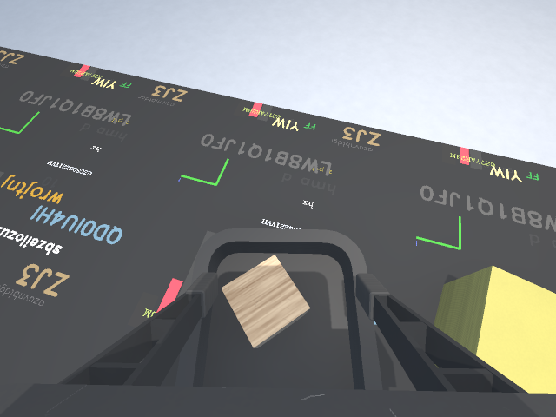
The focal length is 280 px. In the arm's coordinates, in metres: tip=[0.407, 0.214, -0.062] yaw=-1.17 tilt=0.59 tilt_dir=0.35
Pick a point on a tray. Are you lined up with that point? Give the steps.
Tray: pixel (307, 343)
Spot straight below the gripper: (286, 284)
Offset right in the picture: about 0.013 m
Offset up in the picture: about -0.025 m
Picture right, in the arm's axes = (cos(yaw), sin(yaw)) = (cos(-1.17), sin(-1.17)) = (0.390, -0.921)
Picture up, in the arm's axes = (-sin(yaw), cos(yaw)) = (0.921, 0.390)
Move = offset right * picture right + offset up * picture up = 0.013 * (0.390, -0.921) + (-0.025) * (0.921, 0.390) = (-0.018, -0.022) m
Target = tip + move = (0.407, 0.214) + (-0.018, -0.022) = (0.389, 0.192) m
Distance to move = sqrt((-0.018)^2 + (-0.022)^2) = 0.028 m
Lined up (within 0.02 m)? 0.028 >= 0.02, so no
